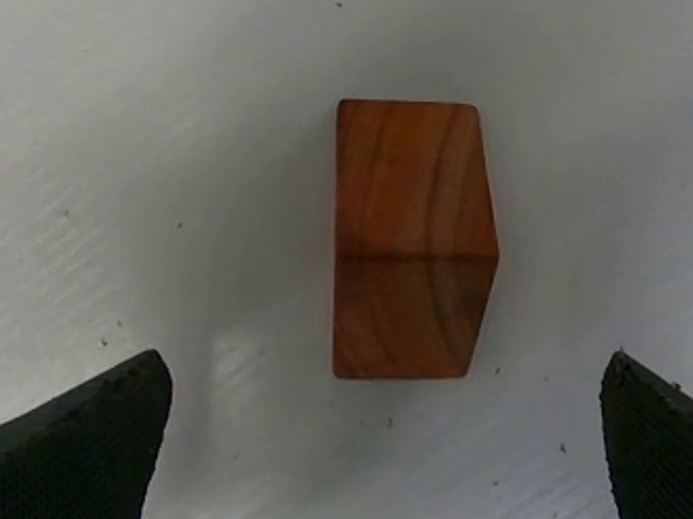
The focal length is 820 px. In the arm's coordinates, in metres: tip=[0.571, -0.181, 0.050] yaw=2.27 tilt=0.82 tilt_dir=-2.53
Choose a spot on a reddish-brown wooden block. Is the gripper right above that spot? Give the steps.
Reddish-brown wooden block: at (409, 237)
Going straight down, the gripper lands at: (376, 352)
Offset right in the image ≈ 0.005 m
Offset up in the image ≈ 0.023 m
Image right, in the arm's axes = (cos(yaw), sin(yaw)) = (cos(2.27), sin(2.27)) = (-0.644, 0.765)
Image up, in the arm's axes = (-sin(yaw), cos(yaw)) = (-0.765, -0.644)
Move = offset right * image right + offset up * image up = 0.005 * (-0.644, 0.765) + 0.023 * (-0.765, -0.644) = (-0.021, -0.011) m
Target = tip + move = (0.571, -0.181) + (-0.021, -0.011) = (0.550, -0.192) m
Length of the move = sqrt((-0.021)^2 + (-0.011)^2) = 0.024 m
Lined up (within 0.02 m)? 0.024 >= 0.02, so no
